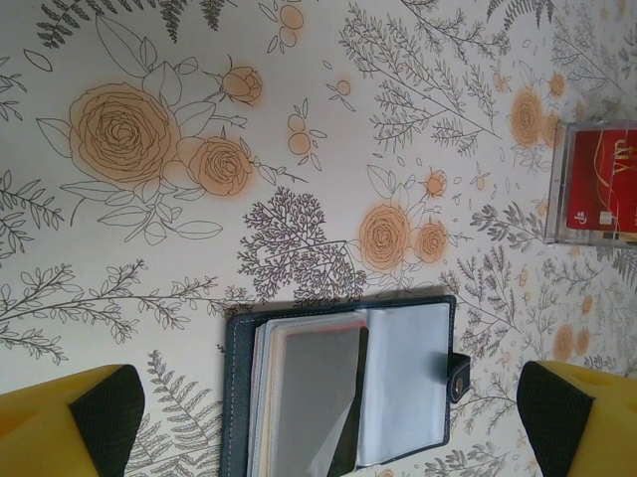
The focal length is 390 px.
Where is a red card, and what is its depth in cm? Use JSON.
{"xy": [602, 198], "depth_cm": 32.5}
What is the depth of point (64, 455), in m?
0.07
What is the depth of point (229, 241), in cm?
18.2
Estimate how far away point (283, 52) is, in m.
0.19
